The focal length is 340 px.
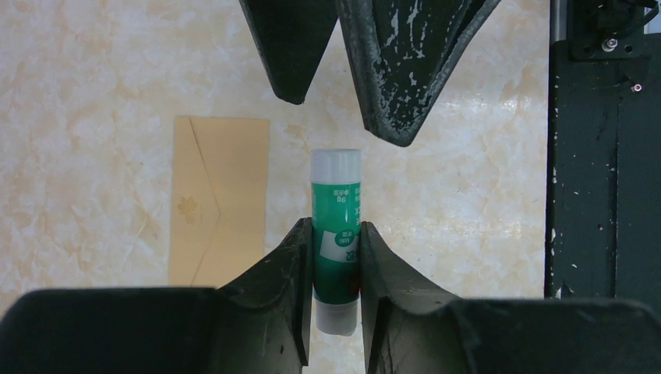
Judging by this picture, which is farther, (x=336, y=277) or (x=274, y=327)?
(x=336, y=277)

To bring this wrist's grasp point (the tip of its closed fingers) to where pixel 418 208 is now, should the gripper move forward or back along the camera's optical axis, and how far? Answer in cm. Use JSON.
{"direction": "forward", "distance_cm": 22.1}

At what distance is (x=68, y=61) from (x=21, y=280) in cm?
27.2

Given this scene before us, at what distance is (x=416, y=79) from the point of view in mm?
76

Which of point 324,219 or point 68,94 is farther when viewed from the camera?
point 68,94

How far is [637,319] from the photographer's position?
32mm

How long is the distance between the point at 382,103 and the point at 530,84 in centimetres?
36.3

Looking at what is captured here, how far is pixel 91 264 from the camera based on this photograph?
0.40 meters

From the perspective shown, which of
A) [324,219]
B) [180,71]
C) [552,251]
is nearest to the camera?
[324,219]

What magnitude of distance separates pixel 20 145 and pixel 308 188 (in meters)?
0.36

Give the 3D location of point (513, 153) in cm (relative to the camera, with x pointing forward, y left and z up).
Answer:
(36.3, -19.2, 3.7)

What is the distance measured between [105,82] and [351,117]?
0.30 meters

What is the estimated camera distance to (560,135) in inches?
14.11

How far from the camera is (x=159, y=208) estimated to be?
0.39 meters

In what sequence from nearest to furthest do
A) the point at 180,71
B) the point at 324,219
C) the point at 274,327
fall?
the point at 274,327
the point at 324,219
the point at 180,71

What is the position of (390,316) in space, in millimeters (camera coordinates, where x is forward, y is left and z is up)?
(66, -11, -25)

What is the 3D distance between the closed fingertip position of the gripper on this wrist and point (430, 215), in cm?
24.3

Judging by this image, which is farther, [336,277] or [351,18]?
[336,277]

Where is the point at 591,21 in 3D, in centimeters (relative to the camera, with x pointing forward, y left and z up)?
(34.9, -26.8, 17.4)

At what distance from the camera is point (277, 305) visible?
0.06 m

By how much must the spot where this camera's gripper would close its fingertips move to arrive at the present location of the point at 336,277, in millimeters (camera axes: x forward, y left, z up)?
(-21, 0, -15)

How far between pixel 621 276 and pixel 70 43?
67.8 cm

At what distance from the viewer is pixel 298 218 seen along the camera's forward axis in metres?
0.38

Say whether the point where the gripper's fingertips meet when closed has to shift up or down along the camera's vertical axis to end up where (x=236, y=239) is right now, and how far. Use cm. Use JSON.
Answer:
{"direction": "down", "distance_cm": 4.1}

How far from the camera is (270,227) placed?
38.2 centimetres

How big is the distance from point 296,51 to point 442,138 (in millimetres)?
272

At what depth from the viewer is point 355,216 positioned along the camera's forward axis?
127mm
